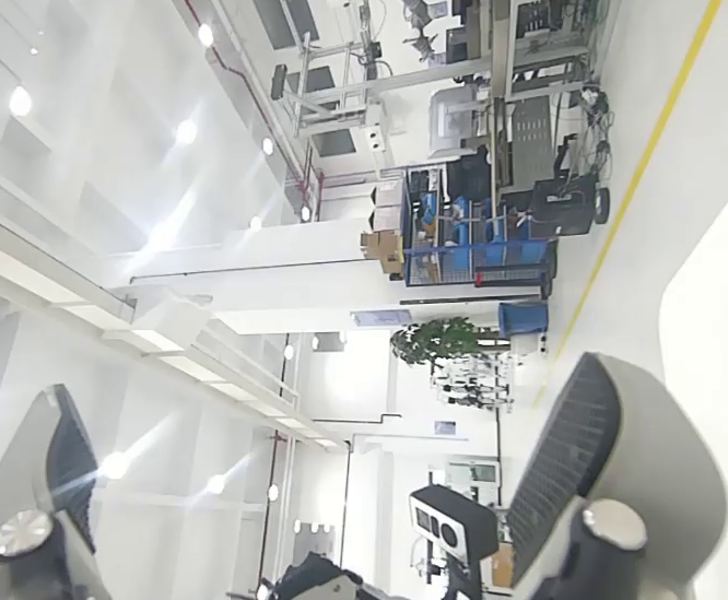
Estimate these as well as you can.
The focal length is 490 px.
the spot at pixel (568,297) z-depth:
4471 millimetres.
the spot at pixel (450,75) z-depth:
4302 millimetres.
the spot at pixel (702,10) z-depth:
2273 millimetres.
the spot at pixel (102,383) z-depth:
5264 millimetres.
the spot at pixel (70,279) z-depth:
4448 millimetres.
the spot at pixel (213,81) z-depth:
6277 millimetres.
